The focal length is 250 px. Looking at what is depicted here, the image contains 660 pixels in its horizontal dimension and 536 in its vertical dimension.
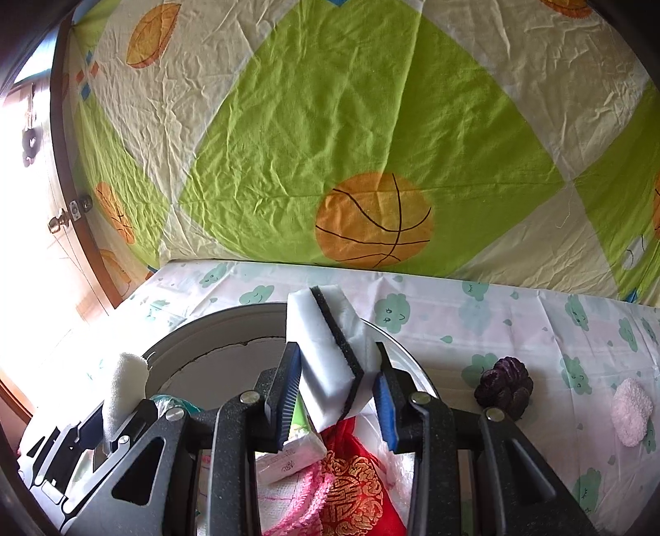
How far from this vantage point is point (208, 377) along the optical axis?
22.4 centimetres

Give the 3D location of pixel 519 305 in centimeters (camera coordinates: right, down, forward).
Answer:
(25.0, 2.9, 27.2)

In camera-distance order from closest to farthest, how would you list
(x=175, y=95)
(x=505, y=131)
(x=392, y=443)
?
1. (x=392, y=443)
2. (x=505, y=131)
3. (x=175, y=95)

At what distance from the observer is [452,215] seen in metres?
0.26

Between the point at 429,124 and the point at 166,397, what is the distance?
1.115 ft

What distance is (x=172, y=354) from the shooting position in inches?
8.22

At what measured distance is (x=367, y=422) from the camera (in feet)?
0.60

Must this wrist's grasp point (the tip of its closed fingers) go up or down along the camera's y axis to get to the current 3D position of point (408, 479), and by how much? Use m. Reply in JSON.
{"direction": "down", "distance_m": 0.068}

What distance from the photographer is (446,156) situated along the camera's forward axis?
21.6 cm

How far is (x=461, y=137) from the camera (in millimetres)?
198

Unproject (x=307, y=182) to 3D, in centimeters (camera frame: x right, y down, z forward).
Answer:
(-2.9, -11.7, 27.6)

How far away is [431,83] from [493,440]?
10.61 inches

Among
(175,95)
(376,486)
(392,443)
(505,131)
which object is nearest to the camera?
(392,443)

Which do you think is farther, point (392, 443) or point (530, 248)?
point (530, 248)

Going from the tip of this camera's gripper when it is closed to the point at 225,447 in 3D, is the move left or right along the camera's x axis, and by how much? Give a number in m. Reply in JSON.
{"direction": "left", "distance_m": 0.028}

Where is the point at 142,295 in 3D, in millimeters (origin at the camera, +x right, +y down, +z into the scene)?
(-364, 22, 383)

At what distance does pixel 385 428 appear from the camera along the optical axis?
7.2cm

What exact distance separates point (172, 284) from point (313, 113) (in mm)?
380

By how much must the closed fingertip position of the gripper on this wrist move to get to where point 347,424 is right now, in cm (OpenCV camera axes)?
(0.9, 6.5, 3.3)

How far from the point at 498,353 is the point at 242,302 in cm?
33.3

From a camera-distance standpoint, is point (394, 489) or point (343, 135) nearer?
point (394, 489)

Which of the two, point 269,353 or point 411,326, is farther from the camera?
point 411,326

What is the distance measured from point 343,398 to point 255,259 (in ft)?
1.12

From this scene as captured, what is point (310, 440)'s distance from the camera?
4.85 inches

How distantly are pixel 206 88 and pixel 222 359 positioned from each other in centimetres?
32.8

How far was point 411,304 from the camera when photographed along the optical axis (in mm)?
304

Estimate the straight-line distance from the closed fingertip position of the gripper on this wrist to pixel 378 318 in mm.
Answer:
171
